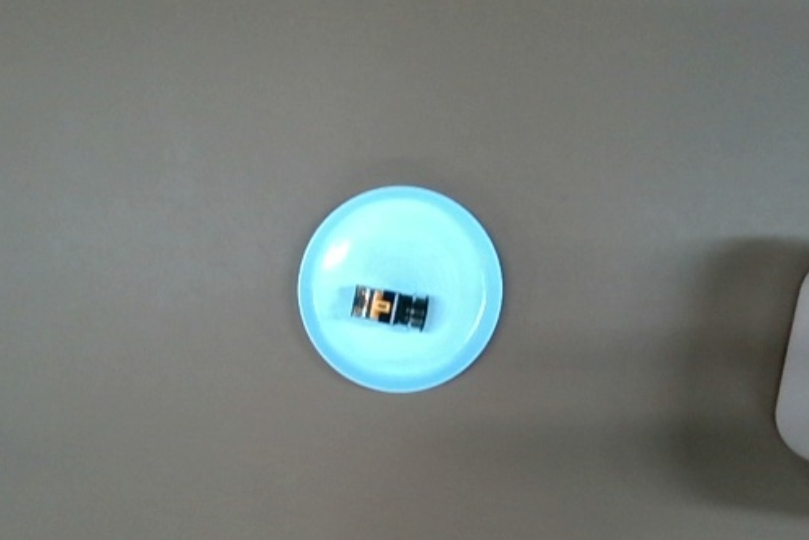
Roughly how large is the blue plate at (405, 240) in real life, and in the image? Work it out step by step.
Physical size ≈ 18.8 cm
Edge pixels: (400, 186), (400, 392)
Apparent size = 392 − 186 = 206 px
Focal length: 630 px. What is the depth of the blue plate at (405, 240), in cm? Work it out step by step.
Depth = focal length × physical size ÷ apparent size = 630 × 18.8 ÷ 206 = 57.5 cm
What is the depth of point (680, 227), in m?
0.58
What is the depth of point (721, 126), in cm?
57.0
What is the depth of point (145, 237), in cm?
59.6
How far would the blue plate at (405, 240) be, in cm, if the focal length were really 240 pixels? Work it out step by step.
Depth = focal length × physical size ÷ apparent size = 240 × 18.8 ÷ 206 = 21.9 cm
